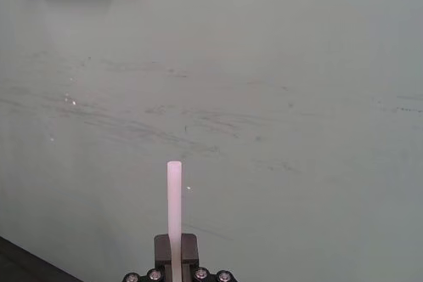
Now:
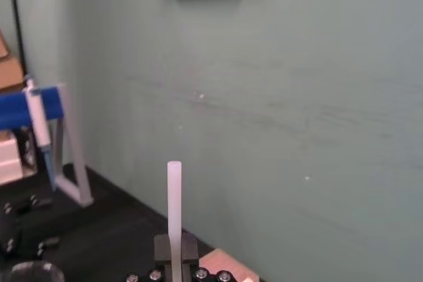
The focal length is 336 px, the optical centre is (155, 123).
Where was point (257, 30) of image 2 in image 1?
[132, 28]
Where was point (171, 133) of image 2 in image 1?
[39, 148]
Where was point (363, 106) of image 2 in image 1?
[239, 108]
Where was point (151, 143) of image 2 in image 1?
[17, 161]
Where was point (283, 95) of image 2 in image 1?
[161, 99]
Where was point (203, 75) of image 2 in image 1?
[74, 79]
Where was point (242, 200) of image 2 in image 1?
[123, 218]
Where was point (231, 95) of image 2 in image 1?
[106, 101]
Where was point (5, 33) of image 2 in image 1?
out of view
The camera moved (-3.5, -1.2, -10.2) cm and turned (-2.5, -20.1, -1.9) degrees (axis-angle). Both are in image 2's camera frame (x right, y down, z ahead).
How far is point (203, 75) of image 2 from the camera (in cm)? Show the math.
Same point in image 1: (74, 79)
Lens distortion: small
Without the rotation = (74, 79) rotated by (2.5, 20.1, 1.9) degrees = (195, 64)
Parallax in y = 64 - 75 = -11 px
Pixels from centre = 64 - 123 = -59 px
Depth = (focal length * move down - pixels from centre * move ahead) / parallax = (336 * (-1.2) - (-59) * (-10.2)) / (-11) = (-403.2 - 601.8) / (-11) = -1005 / (-11) = 91.4 cm
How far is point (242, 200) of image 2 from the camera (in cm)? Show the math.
Same point in image 1: (123, 218)
Lens distortion: small
Without the rotation = (123, 218) rotated by (2.5, 20.1, 1.9) degrees = (240, 205)
Parallax in y = 205 - 200 = 5 px, too small to triangulate
Estimated depth: about 91.7 cm
